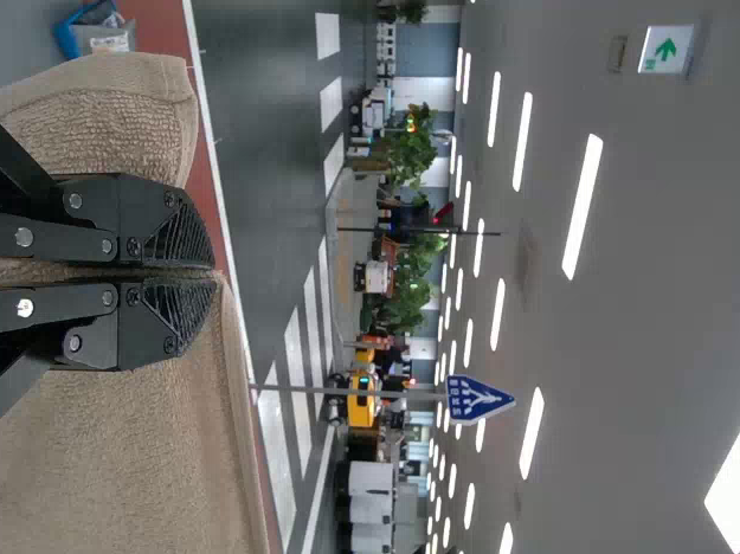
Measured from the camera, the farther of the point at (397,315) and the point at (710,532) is the point at (397,315).
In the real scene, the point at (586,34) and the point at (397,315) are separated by 6.79 m, point to point.
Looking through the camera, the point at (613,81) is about 3.40 m away.
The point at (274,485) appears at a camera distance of 4.48 m.
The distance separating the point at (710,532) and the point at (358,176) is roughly 7.71 m.
